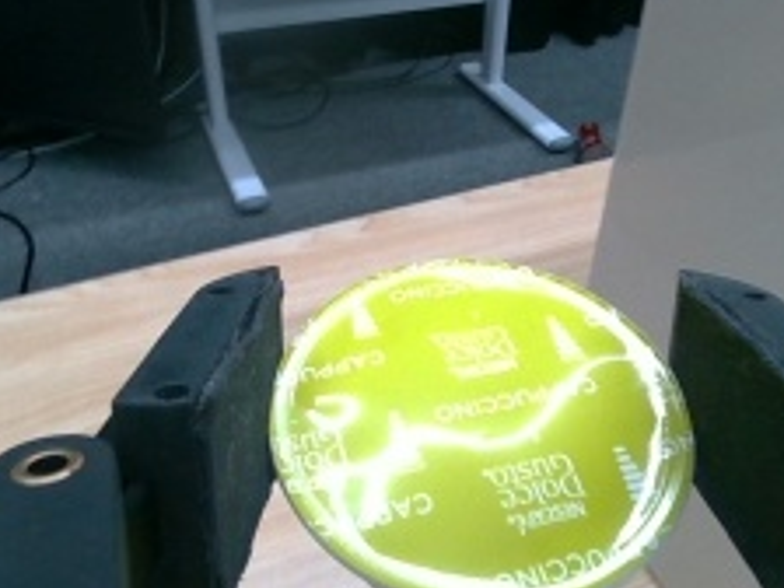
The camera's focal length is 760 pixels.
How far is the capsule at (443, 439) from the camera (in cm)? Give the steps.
Real span ≈ 4.7 cm
Opposite edges: (271, 439), (691, 439)
Span in the image = 691 − 271 = 420 px
Depth = focal length × real span / span in the image = 760 × 4.7 / 420 = 8.5 cm
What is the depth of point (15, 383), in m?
0.369
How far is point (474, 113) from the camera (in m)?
1.988
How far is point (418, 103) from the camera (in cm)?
202.8
